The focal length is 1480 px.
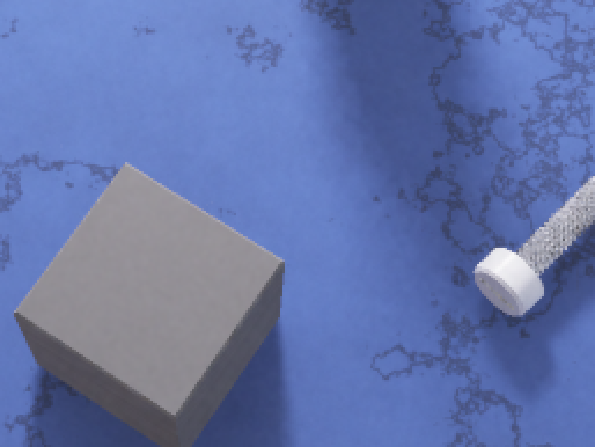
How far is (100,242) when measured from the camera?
46.0 centimetres

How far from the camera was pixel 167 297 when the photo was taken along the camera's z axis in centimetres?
45.5

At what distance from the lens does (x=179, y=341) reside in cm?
45.0

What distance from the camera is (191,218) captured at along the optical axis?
0.464 m

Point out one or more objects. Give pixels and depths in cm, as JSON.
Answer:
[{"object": "block", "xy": [153, 309], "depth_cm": 45.3}, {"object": "bolt", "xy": [563, 228], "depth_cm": 51.6}]

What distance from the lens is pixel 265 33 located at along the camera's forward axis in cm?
55.7
